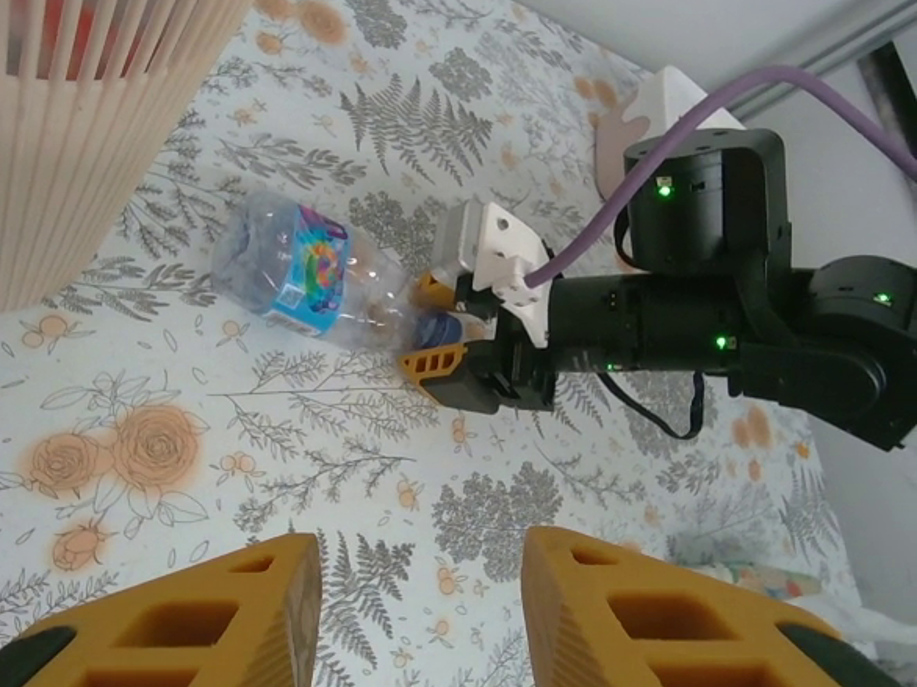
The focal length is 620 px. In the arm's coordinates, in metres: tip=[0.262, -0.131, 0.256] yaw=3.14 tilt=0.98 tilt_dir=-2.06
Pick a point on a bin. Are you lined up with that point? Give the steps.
Bin: pixel (57, 96)
Spot straight below the gripper: (123, 575)
Error right in the picture ≈ -0.065 m
Error up in the picture ≈ 0.121 m
Picture right, in the arm's axes = (cos(yaw), sin(yaw)) = (cos(3.14), sin(3.14)) = (-1.000, 0.002)
Picture up, in the arm's axes = (-sin(yaw), cos(yaw)) = (-0.002, -1.000)
Move = error right × picture right + error up × picture up = -0.065 × (-1.000, 0.002) + 0.121 × (-0.002, -1.000) = (0.065, -0.121) m
Goal = tip + move = (0.262, -0.131) + (0.065, -0.121) = (0.327, -0.252) m
Length of the move = √(0.065² + (-0.121)²) = 0.137 m
Lined up (within 0.02 m)? 0.137 ≥ 0.02, so no
